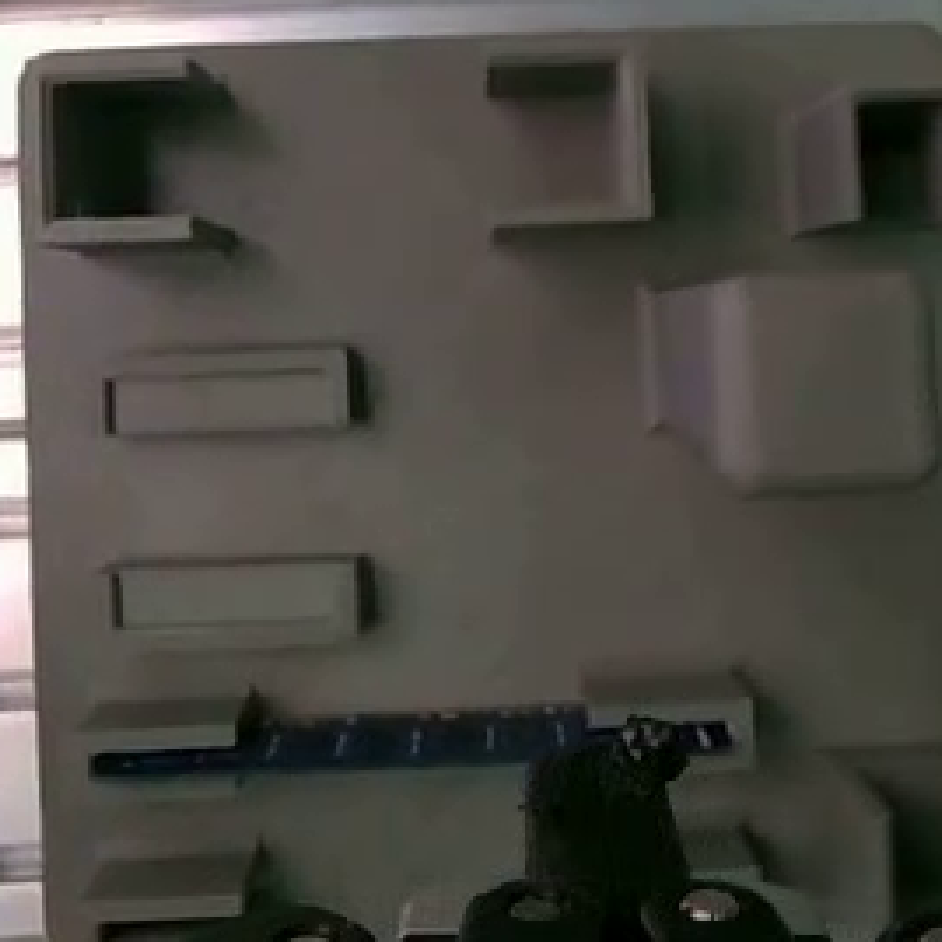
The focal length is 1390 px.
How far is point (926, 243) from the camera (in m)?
0.32
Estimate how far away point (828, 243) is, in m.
0.32
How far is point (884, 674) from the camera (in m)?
0.32
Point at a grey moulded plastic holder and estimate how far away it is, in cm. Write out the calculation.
Position in the image: (106, 110)
Edges: (129, 54), (129, 250)
Size in pixels = 250 - 54 = 196 px
True size ≈ 4.0 cm
Depth = focal length · true size / size in pixels = 1390 · 4.0 / 196 = 28.4 cm
